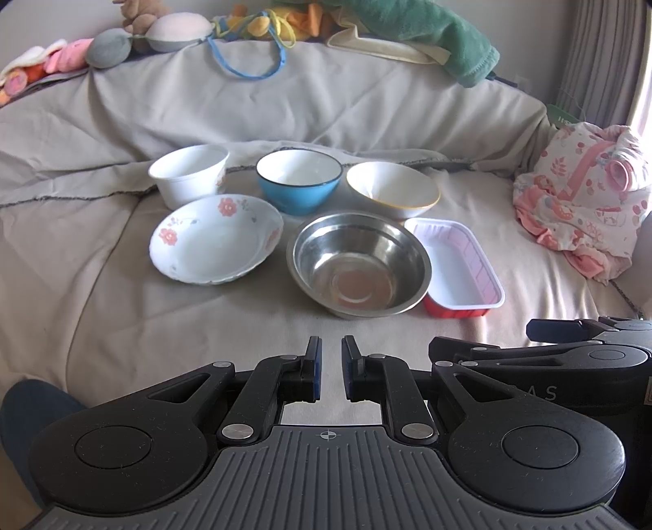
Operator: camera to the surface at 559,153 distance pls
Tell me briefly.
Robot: 58.8 centimeters, roughly.
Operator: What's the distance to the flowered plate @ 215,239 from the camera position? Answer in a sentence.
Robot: That's 42.9 centimeters.
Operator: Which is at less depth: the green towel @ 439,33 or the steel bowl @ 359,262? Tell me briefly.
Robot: The steel bowl, I think.
